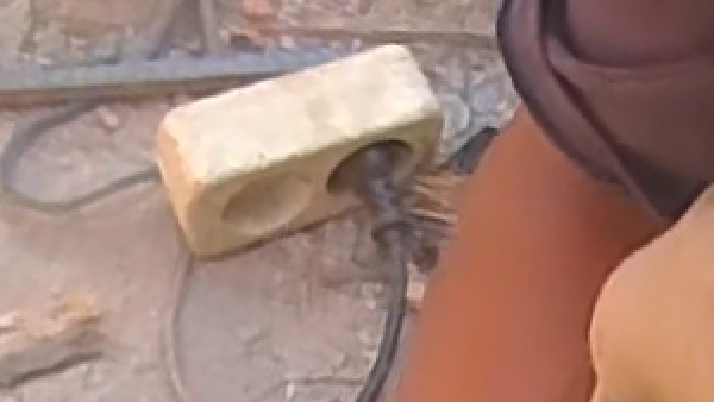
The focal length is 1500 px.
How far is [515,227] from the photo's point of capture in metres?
0.361

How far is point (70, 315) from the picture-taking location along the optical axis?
578mm

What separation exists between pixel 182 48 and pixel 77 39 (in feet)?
0.147

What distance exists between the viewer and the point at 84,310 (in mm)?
580

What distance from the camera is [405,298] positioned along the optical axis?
575mm

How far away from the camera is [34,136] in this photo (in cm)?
61.8

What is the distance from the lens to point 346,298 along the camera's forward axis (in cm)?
59.1

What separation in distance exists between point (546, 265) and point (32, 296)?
0.289 metres

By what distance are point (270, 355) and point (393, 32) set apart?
0.500 ft

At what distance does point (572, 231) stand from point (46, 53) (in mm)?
343

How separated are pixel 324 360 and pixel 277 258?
4.6 cm

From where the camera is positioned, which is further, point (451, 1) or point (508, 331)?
point (451, 1)

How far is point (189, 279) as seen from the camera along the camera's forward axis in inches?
23.24

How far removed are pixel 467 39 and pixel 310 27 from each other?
0.067 m

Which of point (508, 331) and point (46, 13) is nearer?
point (508, 331)

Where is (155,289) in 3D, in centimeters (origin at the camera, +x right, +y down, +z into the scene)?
(-7.9, 3.5, 58.9)

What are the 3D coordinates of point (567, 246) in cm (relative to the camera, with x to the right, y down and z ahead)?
(4.9, 1.0, 35.2)

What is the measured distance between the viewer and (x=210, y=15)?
63.9cm

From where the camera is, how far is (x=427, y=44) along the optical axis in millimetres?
640

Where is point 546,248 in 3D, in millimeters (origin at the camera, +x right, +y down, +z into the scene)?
(44, 11, 355)
